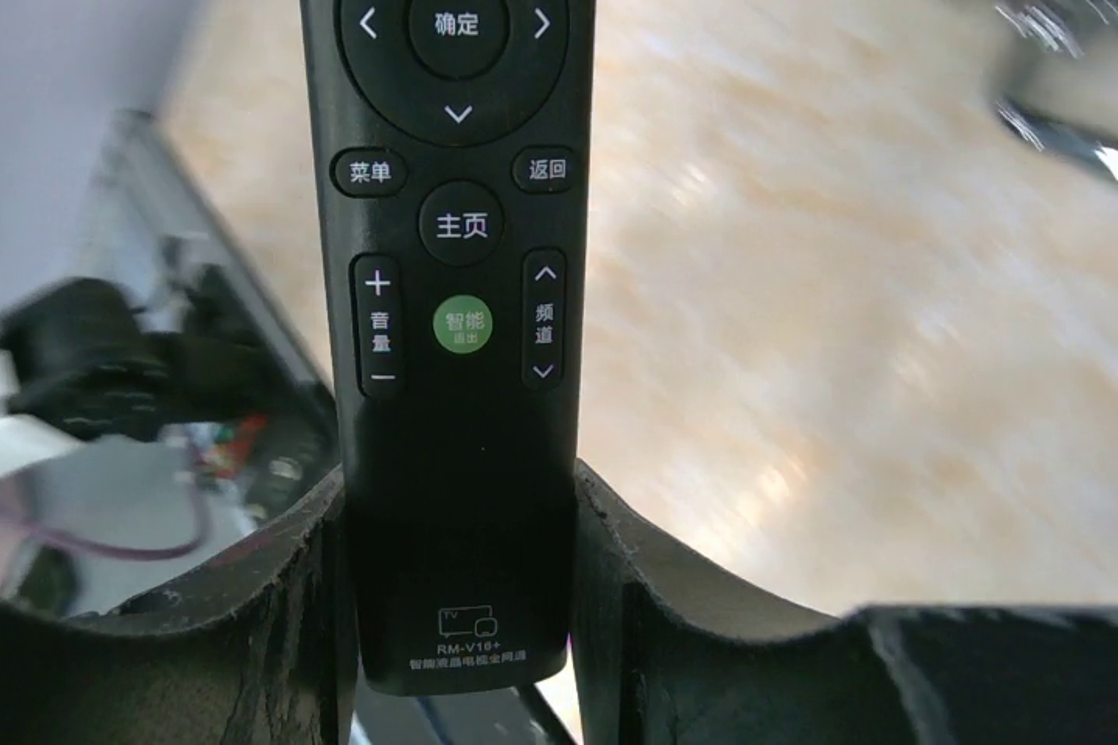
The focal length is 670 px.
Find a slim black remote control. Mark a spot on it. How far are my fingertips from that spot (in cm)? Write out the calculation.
Where the fingertips would meet: at (468, 470), depth: about 14.9 cm
Slim black remote control: at (446, 78), depth: about 9.0 cm
Ahead = object depth - fingertip depth = 9.0 - 14.9 = -5.9 cm
Right of the fingertips: about -0.1 cm
Down from the fingertips: about -6.0 cm
Total distance = sqrt(ahead^2 + right^2 + down^2) = sqrt((-5.9)^2 + (-0.1)^2 + (-6.0)^2) = 8.4 cm
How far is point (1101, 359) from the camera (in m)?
0.210
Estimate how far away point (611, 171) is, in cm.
31.6
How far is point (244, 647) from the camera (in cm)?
6.4
